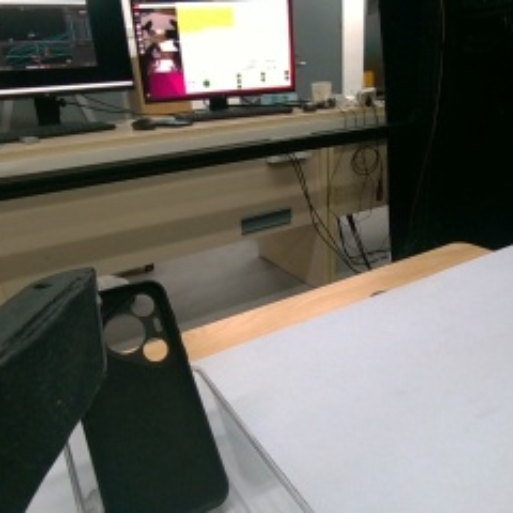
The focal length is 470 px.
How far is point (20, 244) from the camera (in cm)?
131.6
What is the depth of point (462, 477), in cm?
32.6
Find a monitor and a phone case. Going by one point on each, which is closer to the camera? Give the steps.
Monitor: at (214, 50), depth: about 172.2 cm
Phone case: at (150, 443), depth: about 31.3 cm
Depths: 31.3 < 172.2
Closer: phone case
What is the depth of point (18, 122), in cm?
183.9
